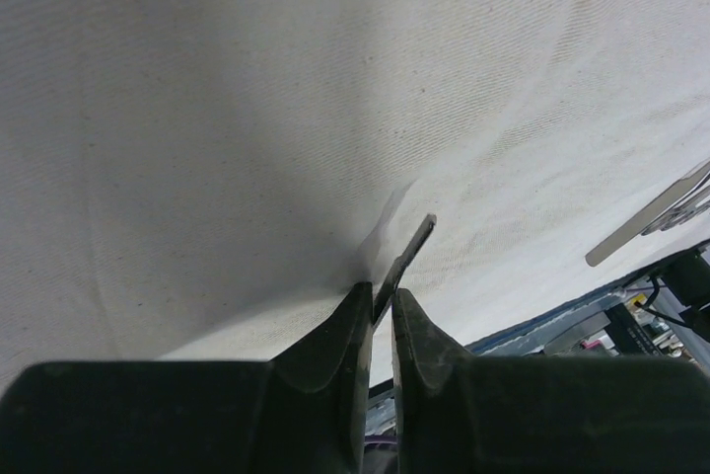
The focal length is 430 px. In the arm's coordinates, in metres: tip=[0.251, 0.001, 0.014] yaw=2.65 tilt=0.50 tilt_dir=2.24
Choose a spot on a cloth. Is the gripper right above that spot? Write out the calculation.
Cloth: pixel (225, 143)
Going straight down, the gripper lands at: (377, 287)
Error right in the picture ~ -0.025 m
Error up in the picture ~ 0.090 m
Picture right, in the arm's axes = (cos(yaw), sin(yaw)) = (cos(2.65), sin(2.65)) = (-0.882, 0.472)
Picture up, in the arm's axes = (-sin(yaw), cos(yaw)) = (-0.472, -0.882)
Move = error right * picture right + error up * picture up = -0.025 * (-0.882, 0.472) + 0.090 * (-0.472, -0.882) = (-0.020, -0.091) m
Goal = tip + move = (0.251, 0.001) + (-0.020, -0.091) = (0.231, -0.090) m
Distance to move = sqrt((-0.020)**2 + (-0.091)**2) = 0.093 m
Lined up (within 0.02 m)? 0.093 >= 0.02, so no
